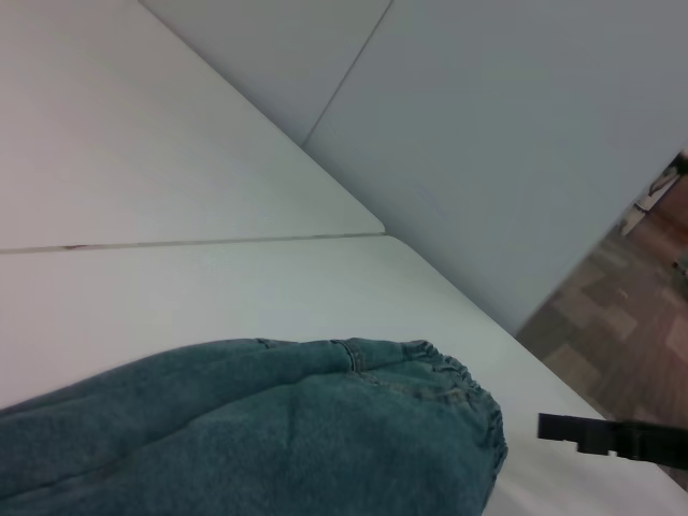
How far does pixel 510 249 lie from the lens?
2.542 feet

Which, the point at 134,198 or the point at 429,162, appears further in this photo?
the point at 429,162

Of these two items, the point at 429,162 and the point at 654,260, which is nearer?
the point at 429,162

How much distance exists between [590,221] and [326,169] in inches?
13.55

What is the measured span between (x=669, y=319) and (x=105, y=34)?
484.2cm

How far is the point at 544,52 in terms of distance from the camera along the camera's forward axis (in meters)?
0.735

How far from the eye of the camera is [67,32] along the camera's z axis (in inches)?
29.09

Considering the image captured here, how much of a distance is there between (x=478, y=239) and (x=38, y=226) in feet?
1.701

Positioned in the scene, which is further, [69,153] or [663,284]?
[663,284]

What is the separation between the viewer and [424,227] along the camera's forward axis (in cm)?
82.4

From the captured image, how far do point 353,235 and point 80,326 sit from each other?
0.403 meters

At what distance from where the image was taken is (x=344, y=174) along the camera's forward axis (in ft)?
2.865

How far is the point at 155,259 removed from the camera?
0.462 meters

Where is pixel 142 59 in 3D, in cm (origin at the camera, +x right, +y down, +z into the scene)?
(-23.9, -25.0, 81.3)

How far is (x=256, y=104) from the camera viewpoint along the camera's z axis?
0.931m

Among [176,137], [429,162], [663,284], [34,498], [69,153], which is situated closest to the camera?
[34,498]

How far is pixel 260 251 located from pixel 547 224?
36.0 centimetres

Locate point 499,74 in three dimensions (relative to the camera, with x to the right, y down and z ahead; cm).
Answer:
(18.8, -21.7, 76.1)

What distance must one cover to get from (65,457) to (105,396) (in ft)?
0.136

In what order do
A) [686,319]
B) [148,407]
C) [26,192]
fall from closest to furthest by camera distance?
[148,407]
[26,192]
[686,319]

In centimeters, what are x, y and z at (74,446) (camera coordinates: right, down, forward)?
(-11.6, 8.2, 29.3)

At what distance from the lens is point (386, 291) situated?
651 millimetres

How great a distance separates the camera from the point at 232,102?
881mm
